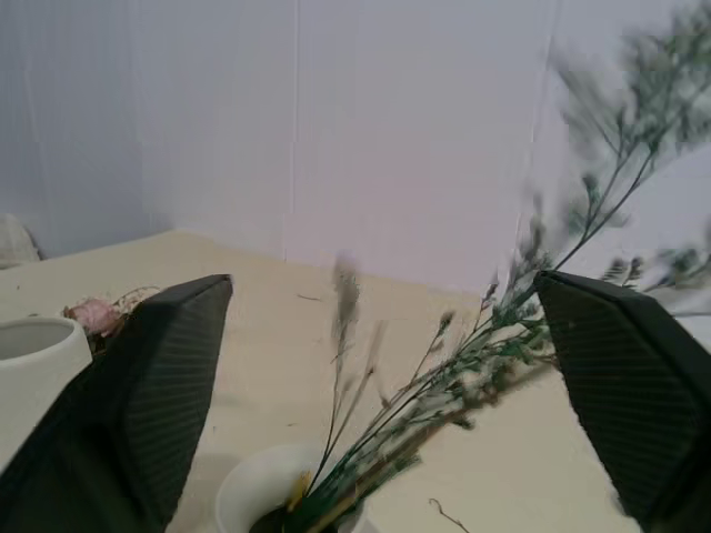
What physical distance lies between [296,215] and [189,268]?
22.1cm

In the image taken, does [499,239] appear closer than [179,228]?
Yes

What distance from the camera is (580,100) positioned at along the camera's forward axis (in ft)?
1.843

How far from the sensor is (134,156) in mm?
952

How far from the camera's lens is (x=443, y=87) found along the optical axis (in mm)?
641

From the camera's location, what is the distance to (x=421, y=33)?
0.637 metres

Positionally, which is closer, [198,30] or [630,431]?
[630,431]

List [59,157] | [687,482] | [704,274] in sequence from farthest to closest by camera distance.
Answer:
[59,157] > [704,274] > [687,482]

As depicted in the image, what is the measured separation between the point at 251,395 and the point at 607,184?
509 millimetres

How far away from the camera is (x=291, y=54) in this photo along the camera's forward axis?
740mm

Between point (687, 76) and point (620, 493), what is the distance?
611mm

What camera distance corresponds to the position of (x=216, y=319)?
0.092 meters

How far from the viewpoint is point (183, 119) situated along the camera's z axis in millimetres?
871

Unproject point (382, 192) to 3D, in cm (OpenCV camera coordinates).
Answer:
(5.6, -11.8, 72.9)

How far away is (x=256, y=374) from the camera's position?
460 mm

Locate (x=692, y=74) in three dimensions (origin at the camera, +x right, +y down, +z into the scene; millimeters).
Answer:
(398, -218, 504)

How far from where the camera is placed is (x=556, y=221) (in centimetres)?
60.9

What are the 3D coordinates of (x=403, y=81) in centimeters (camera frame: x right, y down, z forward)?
(8.4, -27.7, 66.6)

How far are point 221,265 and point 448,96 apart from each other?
499 mm

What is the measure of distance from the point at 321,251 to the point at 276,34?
1.244 ft

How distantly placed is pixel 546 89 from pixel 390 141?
234 millimetres

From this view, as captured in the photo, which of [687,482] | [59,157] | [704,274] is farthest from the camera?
[59,157]
